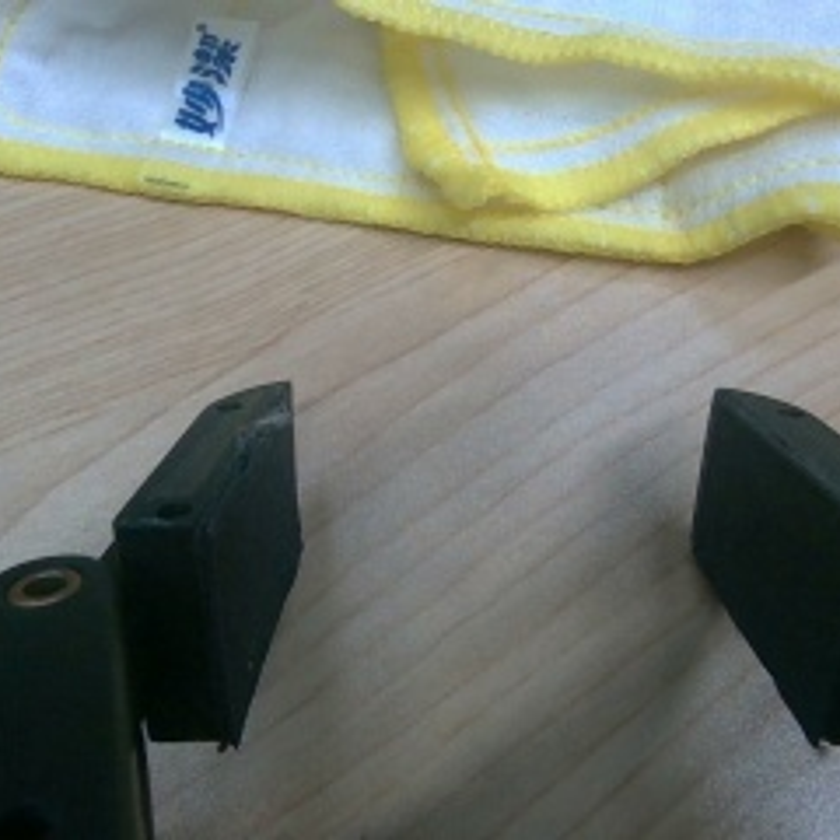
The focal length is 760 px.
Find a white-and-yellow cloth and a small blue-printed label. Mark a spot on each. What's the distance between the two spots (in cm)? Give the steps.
White-and-yellow cloth: at (624, 131), depth ~ 12.9 cm
Small blue-printed label: at (211, 89), depth ~ 14.2 cm
Difference in the image plane ~ 7.5 cm
Depth difference = 14.2 - 12.9 = 1.3 cm
Distance = sqrt(difference in the image plane**2 + depth difference**2) = sqrt(7.5**2 + 1.3**2) = 7.6 cm
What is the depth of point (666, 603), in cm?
10.3
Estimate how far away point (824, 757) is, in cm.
9.3
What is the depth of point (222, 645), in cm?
6.8
